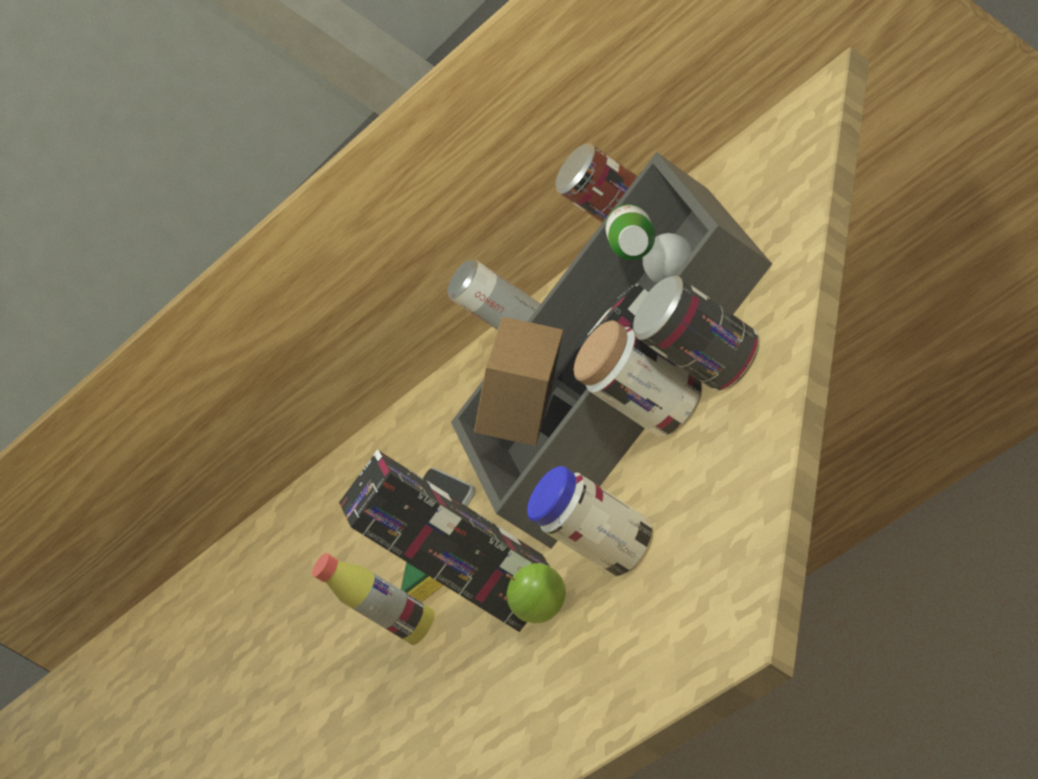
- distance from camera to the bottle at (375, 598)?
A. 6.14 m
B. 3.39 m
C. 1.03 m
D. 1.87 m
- B. 3.39 m
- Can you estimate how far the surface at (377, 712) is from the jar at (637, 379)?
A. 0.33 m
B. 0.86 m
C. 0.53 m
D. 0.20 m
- C. 0.53 m
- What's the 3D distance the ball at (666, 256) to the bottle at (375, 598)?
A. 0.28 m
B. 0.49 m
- B. 0.49 m
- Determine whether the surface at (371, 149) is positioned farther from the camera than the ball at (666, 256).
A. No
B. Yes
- B. Yes
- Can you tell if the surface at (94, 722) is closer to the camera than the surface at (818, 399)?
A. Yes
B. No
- B. No
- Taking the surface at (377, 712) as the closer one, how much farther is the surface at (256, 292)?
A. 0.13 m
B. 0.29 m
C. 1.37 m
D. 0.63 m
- D. 0.63 m
